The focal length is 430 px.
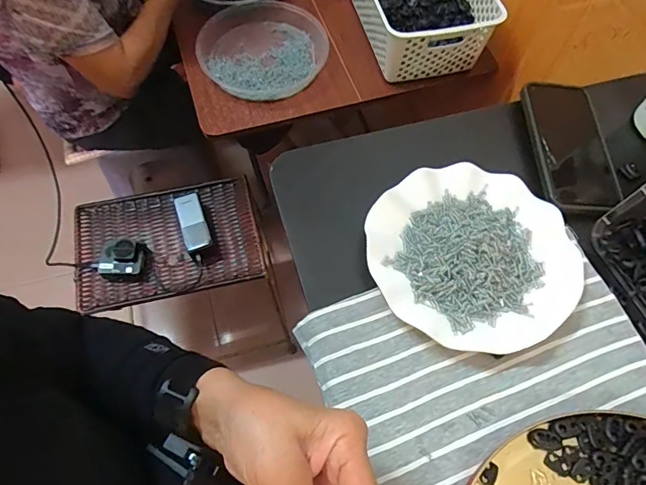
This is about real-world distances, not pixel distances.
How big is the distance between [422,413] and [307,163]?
259 mm

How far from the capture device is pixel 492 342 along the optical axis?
34.9 centimetres

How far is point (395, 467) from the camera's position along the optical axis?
12.73 inches

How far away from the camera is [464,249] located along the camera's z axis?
38.4cm

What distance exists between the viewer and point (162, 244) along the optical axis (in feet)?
2.930

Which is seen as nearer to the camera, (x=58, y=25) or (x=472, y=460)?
(x=472, y=460)

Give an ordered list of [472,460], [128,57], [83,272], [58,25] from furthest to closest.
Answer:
[83,272]
[128,57]
[58,25]
[472,460]

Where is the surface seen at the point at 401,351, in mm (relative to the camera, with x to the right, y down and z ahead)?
(67, 94, 365)

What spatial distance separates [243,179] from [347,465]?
78.5 cm

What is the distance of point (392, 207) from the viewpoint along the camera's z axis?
410 millimetres

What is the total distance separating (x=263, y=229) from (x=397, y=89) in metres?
0.561

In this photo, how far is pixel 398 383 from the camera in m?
0.353

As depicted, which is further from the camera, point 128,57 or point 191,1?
point 191,1

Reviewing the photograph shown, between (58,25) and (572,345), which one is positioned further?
(58,25)

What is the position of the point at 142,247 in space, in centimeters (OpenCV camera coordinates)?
(-37.0, 1.1, 87.4)

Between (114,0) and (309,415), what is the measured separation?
2.899 feet

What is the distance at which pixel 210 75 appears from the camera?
796 mm

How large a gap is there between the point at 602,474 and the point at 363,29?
80.2cm

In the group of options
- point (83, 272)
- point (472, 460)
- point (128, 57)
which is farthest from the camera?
point (83, 272)

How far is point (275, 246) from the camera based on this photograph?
4.011 ft

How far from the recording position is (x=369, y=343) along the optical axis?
368 mm

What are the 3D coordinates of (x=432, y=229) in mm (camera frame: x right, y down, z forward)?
(104, -12, 408)

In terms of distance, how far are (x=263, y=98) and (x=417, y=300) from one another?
21.46 inches
